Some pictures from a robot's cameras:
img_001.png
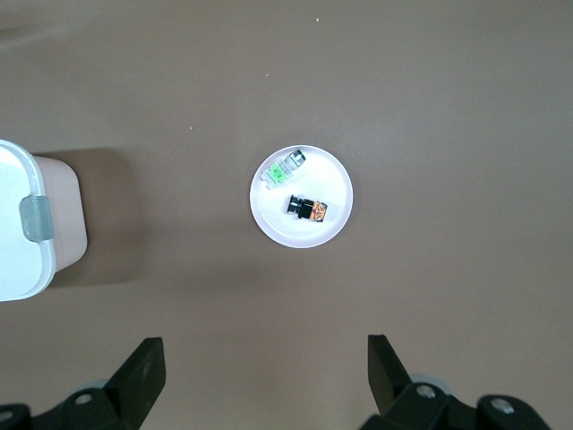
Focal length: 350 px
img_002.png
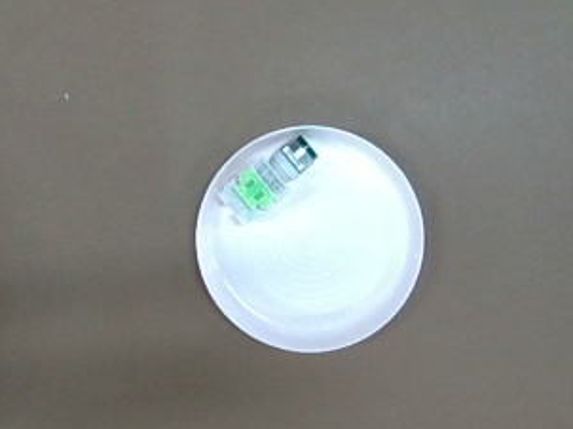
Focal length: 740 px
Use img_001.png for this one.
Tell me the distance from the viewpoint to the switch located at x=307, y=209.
61.7 cm.
